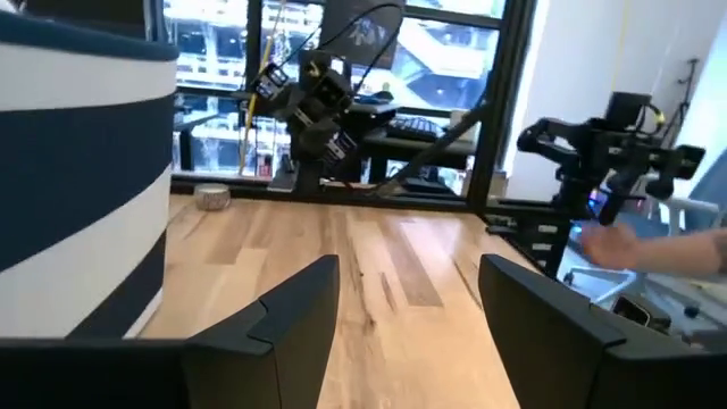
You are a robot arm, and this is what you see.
**Which is farther from the spot the photo was taken from, the point at <473, 294> or the point at <303, 234>?**
point at <303, 234>

**How far away from the viewer does the point at <391, 177> sit (m)? Just the number.**
1.006

**Going by depth from the camera, is the point at <107, 192> the nearer one relative to the point at <32, 61>? Yes or no?**
No.

**How far does the point at <32, 61> sit from the point at <374, 358> (m)? Just the number.**
0.368

